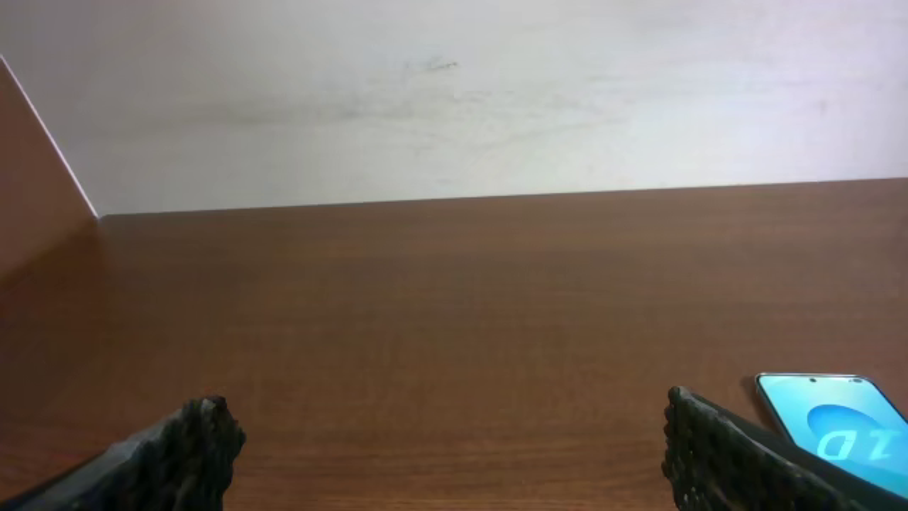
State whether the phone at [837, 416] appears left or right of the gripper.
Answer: right
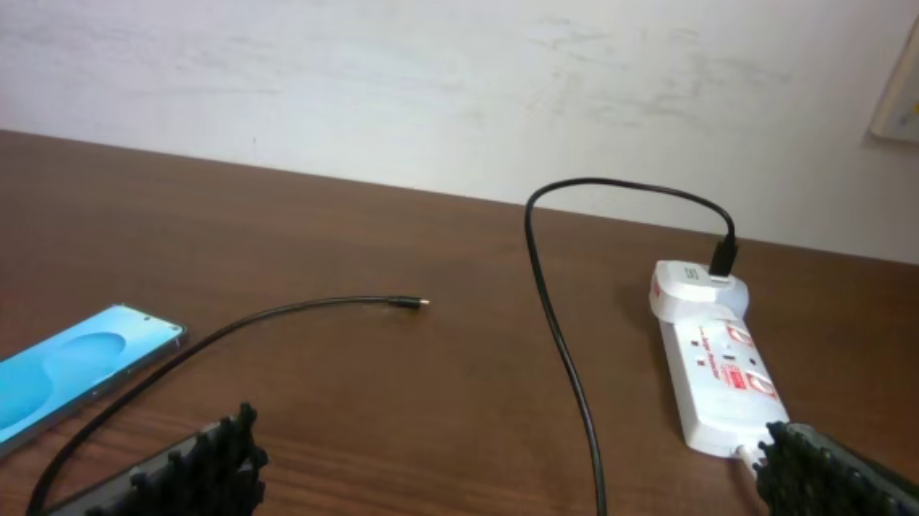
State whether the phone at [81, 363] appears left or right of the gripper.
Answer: left
